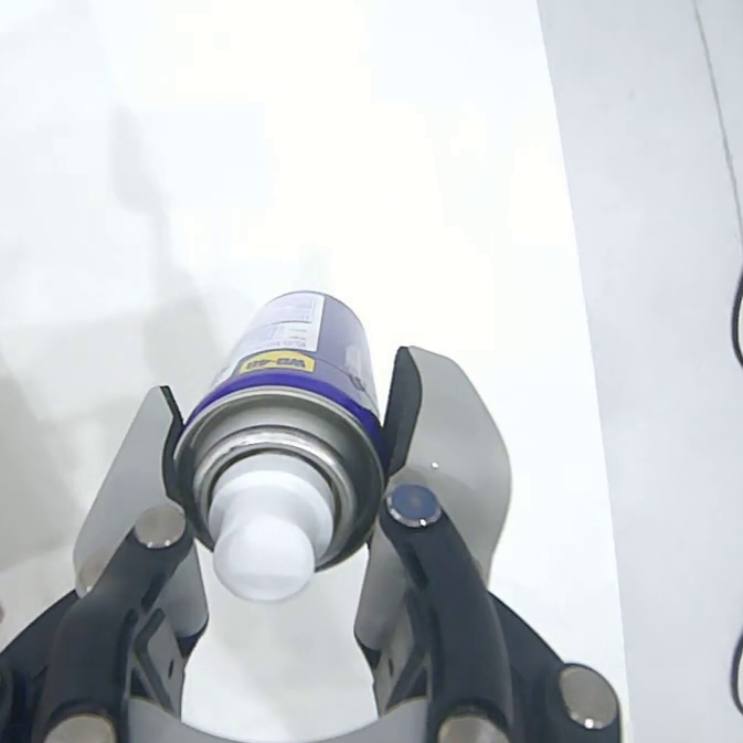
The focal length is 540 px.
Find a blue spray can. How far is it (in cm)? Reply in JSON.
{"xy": [280, 458], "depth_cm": 9.6}
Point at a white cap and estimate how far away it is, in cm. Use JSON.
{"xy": [271, 507], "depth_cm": 8.9}
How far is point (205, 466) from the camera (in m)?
0.099
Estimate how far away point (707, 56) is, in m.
0.708
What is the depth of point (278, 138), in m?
0.235
